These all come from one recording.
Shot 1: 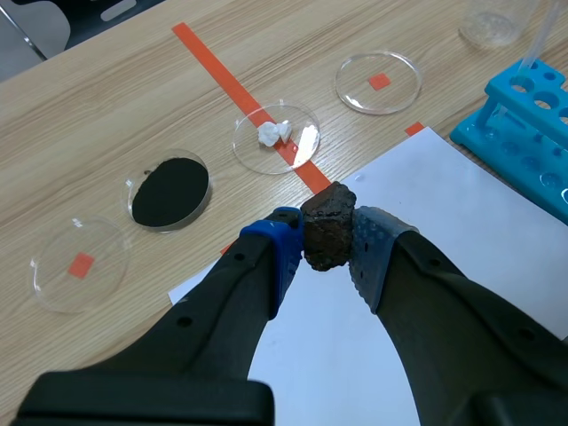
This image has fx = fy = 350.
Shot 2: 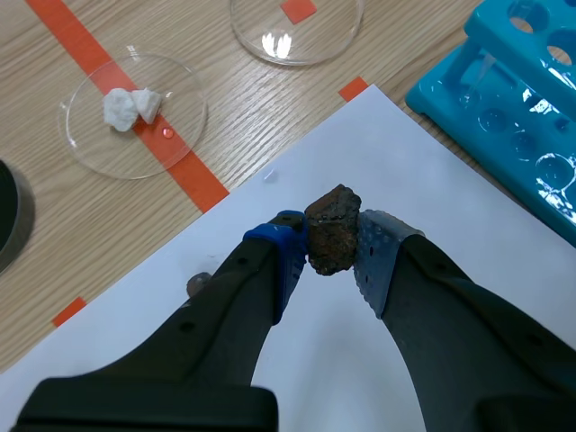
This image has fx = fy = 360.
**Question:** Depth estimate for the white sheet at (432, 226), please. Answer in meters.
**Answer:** 0.205

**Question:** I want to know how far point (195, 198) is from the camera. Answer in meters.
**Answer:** 0.213

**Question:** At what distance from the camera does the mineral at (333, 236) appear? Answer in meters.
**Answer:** 0.136

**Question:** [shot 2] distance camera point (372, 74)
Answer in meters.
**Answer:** 0.233

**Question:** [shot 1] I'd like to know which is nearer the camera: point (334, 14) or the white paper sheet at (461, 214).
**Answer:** white paper sheet at (461, 214)

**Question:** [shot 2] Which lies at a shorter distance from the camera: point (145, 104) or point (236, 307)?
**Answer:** point (236, 307)

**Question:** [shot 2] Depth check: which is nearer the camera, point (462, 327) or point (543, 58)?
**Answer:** point (462, 327)

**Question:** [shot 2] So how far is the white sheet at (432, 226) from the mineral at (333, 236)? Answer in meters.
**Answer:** 0.095

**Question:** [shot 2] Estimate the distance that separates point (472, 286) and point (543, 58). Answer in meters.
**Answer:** 0.121

